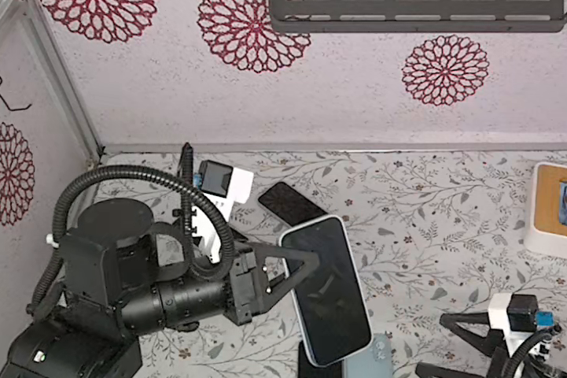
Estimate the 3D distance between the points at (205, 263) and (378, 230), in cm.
60.8
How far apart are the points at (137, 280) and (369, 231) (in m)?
0.673
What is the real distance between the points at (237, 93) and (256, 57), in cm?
9.8
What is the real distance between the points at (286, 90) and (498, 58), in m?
0.420
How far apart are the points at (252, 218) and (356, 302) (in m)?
0.537
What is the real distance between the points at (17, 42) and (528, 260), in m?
0.977
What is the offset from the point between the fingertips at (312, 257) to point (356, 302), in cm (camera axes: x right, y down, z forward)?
4.5, 5.0, 2.9
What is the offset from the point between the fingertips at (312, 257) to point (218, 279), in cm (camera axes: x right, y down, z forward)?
-8.1, 1.4, -6.8
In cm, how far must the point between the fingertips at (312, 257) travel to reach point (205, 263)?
11.3
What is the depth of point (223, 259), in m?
0.511
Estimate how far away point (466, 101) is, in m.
1.205
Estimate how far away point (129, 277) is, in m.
0.464
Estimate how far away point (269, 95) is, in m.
1.177
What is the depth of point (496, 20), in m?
0.956
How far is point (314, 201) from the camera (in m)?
1.140
